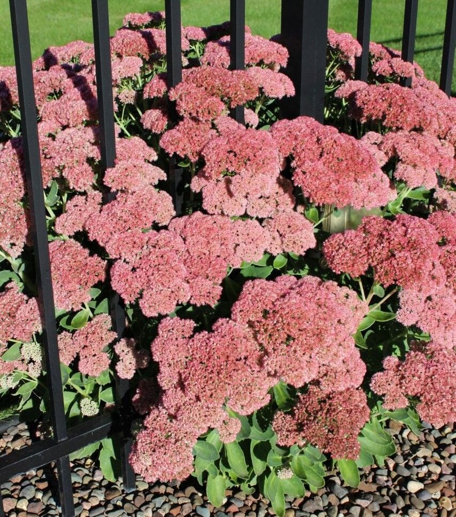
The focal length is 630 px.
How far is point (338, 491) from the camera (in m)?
2.389
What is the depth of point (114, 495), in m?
2.389
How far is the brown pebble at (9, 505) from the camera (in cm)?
236.3
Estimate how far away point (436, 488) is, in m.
2.459
